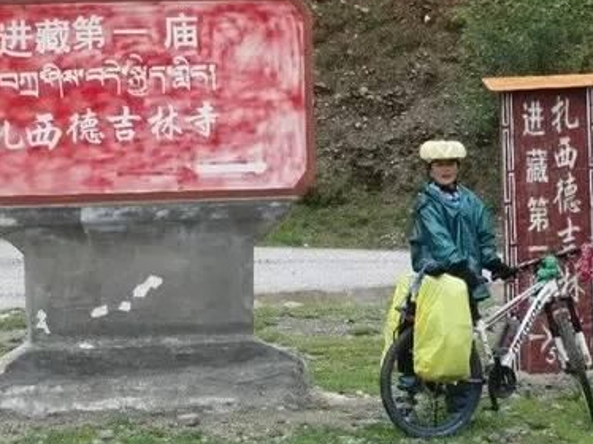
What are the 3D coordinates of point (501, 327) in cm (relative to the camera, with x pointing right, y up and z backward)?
(120, -61, -930)

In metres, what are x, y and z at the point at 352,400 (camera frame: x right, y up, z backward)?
(0.35, -1.11, -9.95)

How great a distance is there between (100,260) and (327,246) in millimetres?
14203

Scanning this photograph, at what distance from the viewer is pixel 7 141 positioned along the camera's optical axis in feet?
31.7

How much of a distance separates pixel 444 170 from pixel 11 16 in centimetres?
281

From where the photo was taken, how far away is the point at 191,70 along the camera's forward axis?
970 cm

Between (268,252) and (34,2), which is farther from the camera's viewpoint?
(268,252)

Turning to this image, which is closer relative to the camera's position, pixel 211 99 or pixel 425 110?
pixel 211 99

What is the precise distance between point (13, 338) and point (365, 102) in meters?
15.0

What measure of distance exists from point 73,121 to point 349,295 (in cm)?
738

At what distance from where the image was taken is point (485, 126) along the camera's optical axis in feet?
83.1

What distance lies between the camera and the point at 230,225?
9.75 m

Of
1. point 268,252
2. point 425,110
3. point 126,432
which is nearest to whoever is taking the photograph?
point 126,432

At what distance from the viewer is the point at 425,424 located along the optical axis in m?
8.85

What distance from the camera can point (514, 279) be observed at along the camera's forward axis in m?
9.81

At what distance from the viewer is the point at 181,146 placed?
969cm

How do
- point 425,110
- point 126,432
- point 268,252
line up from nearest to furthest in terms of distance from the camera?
1. point 126,432
2. point 268,252
3. point 425,110

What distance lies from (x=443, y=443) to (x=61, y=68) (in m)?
3.23

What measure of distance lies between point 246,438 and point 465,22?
1836 centimetres

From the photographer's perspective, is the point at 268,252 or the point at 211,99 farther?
the point at 268,252

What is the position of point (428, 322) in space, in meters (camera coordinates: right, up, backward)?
(0.71, -0.54, -8.51)

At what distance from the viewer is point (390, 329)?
906 centimetres

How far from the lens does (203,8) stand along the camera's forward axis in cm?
971
